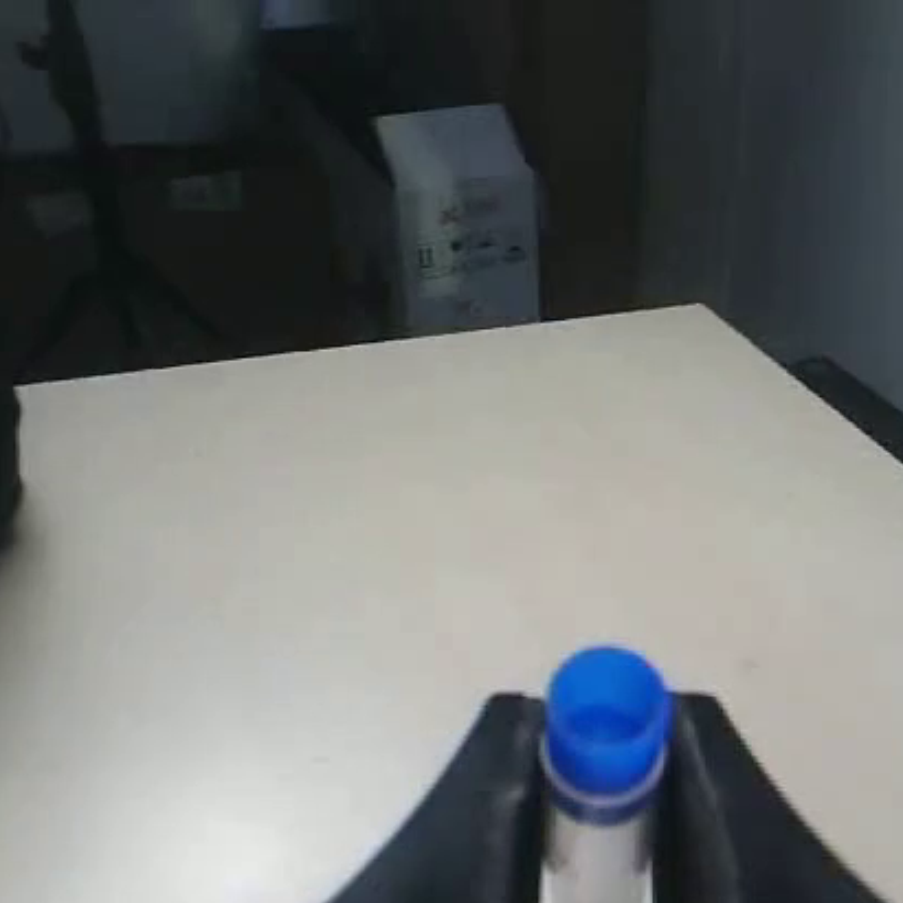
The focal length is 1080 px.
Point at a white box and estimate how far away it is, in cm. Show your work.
Position in the image: (462, 176)
Opposite edges: (395, 226), (535, 209)
Apparent span = √((535 − 395)² + (226 − 209)²) = 141 px
True span ≈ 20.7 cm
Distance from the camera = focal length × true span / apparent span = 1080 × 20.7 / 141 = 158.6 cm
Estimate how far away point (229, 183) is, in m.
1.712
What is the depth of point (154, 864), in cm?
41.5
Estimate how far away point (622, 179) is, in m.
1.848
